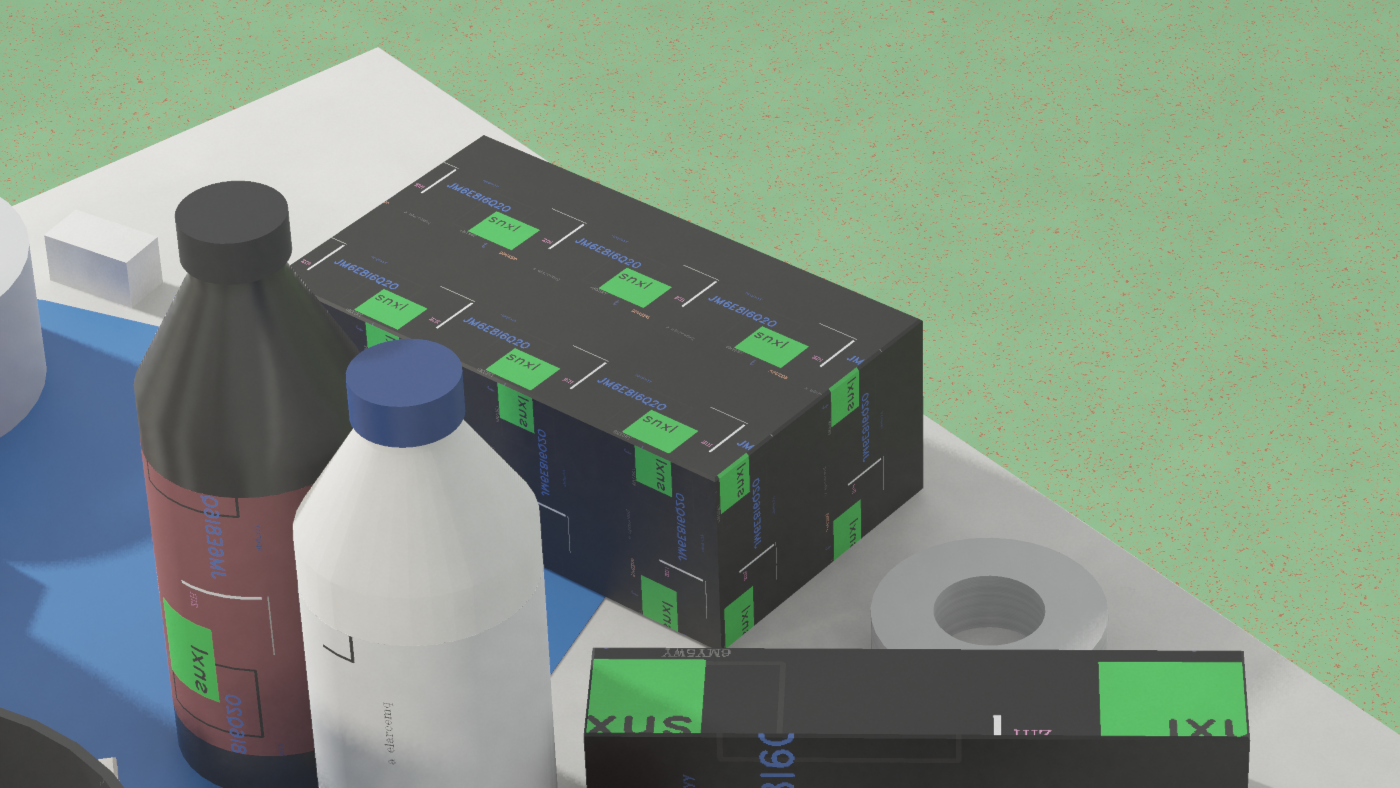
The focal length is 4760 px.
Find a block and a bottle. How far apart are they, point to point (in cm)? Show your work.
Block: at (103, 258), depth: about 152.2 cm
Bottle: at (238, 481), depth: about 126.6 cm
Difference in the image plane: about 9.5 cm
Depth difference = 152.2 - 126.6 = 25.6 cm
Distance = sqrt(difference in the image plane^2 + depth difference^2) = sqrt(9.5^2 + 25.6^2) = 27.3 cm
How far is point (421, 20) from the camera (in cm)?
338.7
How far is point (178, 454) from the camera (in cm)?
126.7
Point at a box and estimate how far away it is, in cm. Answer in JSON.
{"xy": [644, 381], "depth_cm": 137.7}
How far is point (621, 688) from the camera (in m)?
1.294
